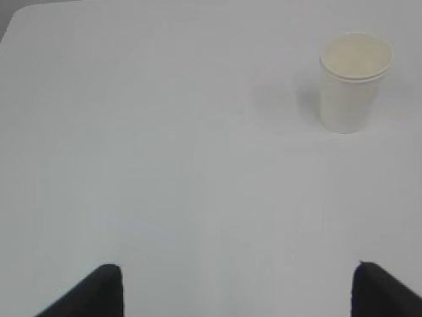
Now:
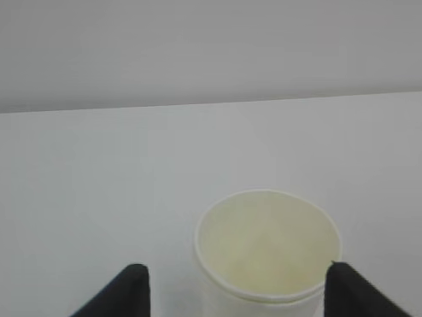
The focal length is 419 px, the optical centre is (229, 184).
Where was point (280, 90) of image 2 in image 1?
out of view
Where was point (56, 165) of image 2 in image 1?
[234, 24]
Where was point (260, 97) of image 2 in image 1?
out of view
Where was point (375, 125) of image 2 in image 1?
out of view
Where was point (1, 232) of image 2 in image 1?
[213, 61]
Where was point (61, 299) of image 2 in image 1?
[249, 92]
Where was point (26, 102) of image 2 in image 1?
out of view
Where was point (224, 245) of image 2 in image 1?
[334, 62]
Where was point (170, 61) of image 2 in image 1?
out of view
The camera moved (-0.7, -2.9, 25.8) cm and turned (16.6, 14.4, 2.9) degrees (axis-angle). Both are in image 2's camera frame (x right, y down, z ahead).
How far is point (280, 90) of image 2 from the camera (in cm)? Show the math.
Match in image 1: out of view, so can't triangulate
Estimated depth ≈ 51.9 cm
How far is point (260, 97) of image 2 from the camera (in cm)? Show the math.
Match in image 1: out of view, so can't triangulate
Estimated depth ≈ 51.9 cm
